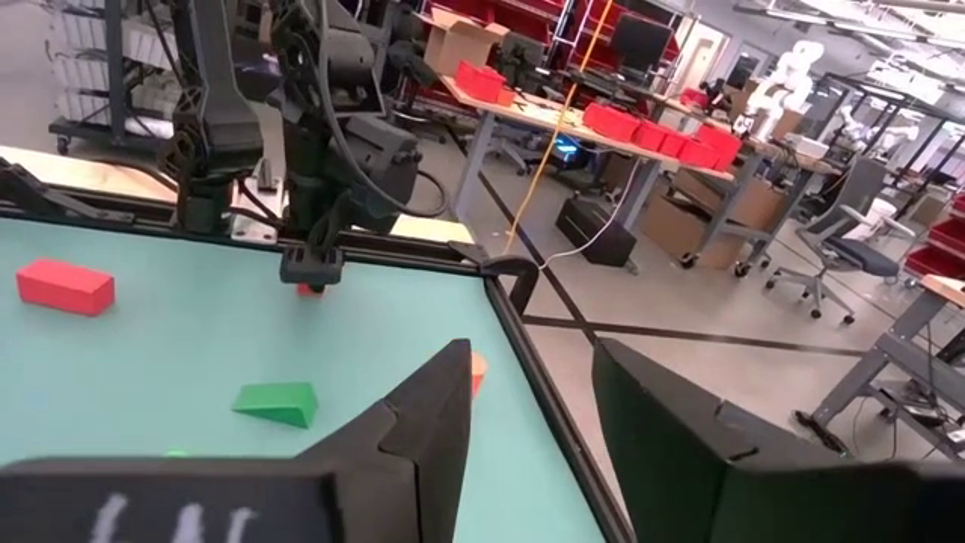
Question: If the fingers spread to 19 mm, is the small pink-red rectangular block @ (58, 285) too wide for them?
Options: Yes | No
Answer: Yes

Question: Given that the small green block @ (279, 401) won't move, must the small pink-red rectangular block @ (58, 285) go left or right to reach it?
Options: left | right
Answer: right

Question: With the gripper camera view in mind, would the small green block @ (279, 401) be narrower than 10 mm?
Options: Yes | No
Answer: No

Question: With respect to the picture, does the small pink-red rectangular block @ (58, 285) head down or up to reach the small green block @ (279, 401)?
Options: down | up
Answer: down

